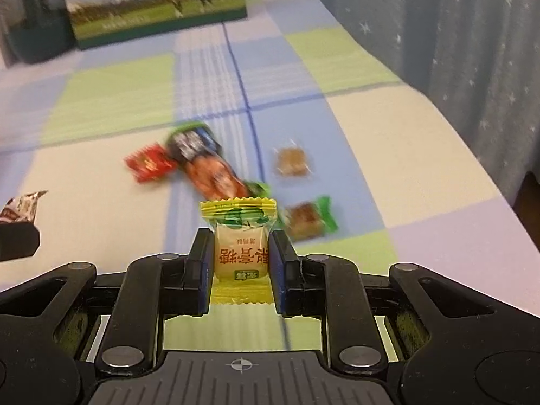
Which way does the red candy at (149, 165) travel if it's shoved inward, toward the photo's middle, right or left?
Answer: right
Should the camera swing right or left to bring the red candy at (149, 165) toward the centre of the view?
Answer: left
